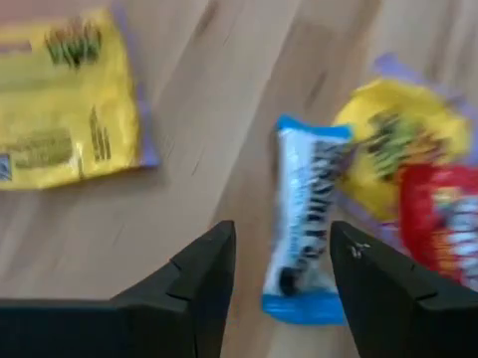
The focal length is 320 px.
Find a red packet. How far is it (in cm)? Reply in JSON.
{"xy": [459, 200], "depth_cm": 14.0}
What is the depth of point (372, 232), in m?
0.156
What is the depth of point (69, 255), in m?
0.134
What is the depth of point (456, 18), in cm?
18.7
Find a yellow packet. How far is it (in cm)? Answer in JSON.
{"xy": [46, 113], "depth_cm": 13.6}
